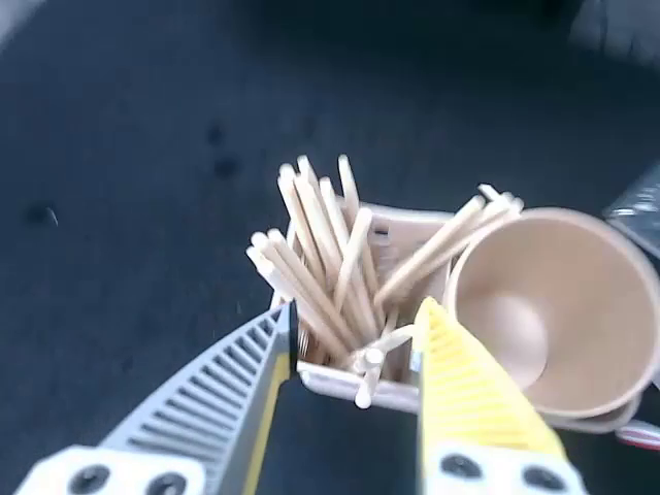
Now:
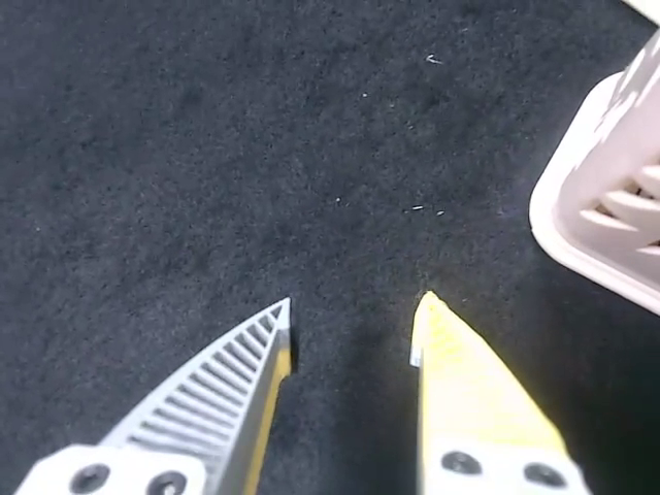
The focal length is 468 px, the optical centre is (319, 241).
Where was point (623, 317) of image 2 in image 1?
[350, 409]
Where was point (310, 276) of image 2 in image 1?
hidden
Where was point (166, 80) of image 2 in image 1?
[116, 366]
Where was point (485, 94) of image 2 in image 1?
hidden
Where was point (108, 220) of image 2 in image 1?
hidden
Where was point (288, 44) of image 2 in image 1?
[173, 327]
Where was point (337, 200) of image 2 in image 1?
hidden
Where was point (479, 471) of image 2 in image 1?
on the gripper
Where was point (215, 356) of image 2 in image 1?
on the gripper
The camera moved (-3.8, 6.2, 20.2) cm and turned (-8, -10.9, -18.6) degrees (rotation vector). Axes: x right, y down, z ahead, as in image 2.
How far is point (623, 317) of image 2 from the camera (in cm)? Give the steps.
Match in image 1: (350, 409)
Lens distortion: small
Without the rotation = (350, 409) rotated by (8, 10.9, 18.6) degrees = (392, 357)
Disparity in x = 392 - 623 = -231 px
Pixels from centre = 392 - 319 = 73 px
Depth = (focal length * move right - pixels from centre * move ahead) / disparity = (468 * (-3.8) - 73 * 20.2) / (-231) = (-1778.4 - 1474.6) / (-231) = -3253 / (-231) = 14.1 cm
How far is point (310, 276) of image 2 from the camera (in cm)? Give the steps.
Match in image 1: hidden, so can't triangulate
Estimated depth ~ 15.5 cm
